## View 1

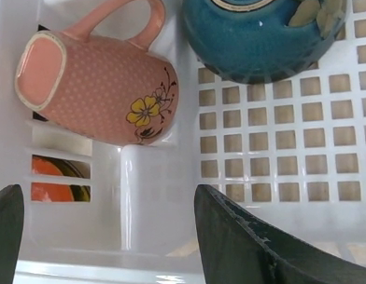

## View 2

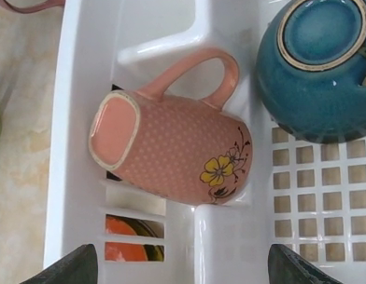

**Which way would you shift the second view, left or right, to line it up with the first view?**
left

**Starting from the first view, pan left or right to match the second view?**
left

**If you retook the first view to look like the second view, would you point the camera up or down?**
up

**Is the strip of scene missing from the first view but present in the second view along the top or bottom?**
top

